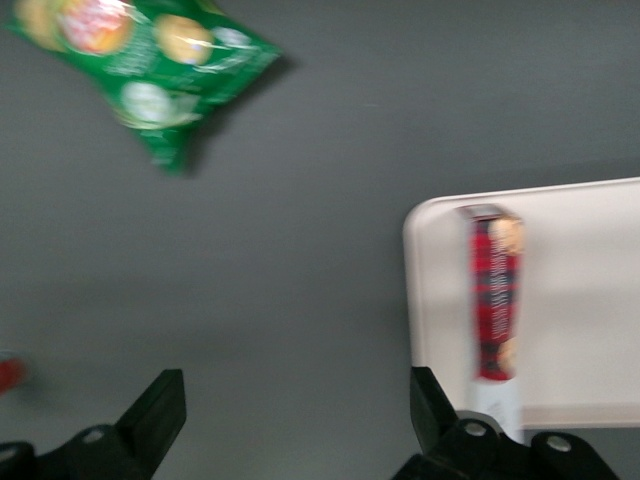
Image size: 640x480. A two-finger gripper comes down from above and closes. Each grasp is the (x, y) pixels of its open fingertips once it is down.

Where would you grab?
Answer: [[456, 325], [519, 320]]

